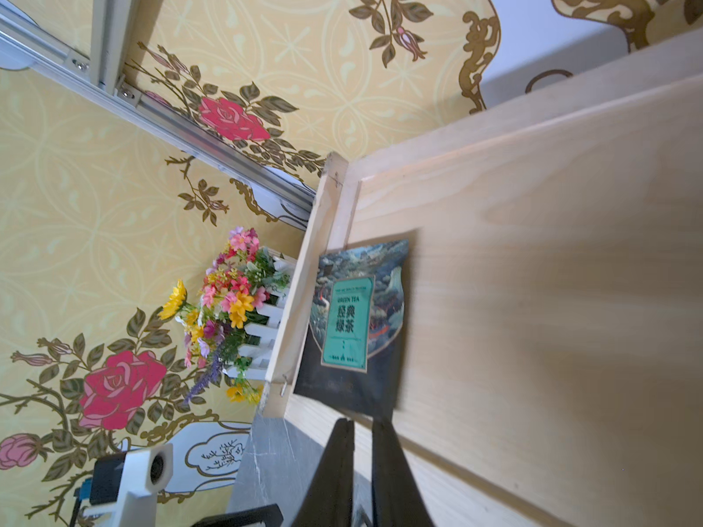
What's the camera depth reading for the surface at [484, 234]? I need it in cm. Number only. 13.7
Depth to the surface at [370, 365], please. I need it in cm. Number only. 15.6
quick check: the surface at [378, 96] or the surface at [256, 125] closer to cam? surface at [378, 96]
What's the range from the camera to the surface at [510, 246]? I need it in cm. Number only. 12.7
How far from the camera would you say the surface at [64, 128] is? I need it in cm. Number only. 46.0
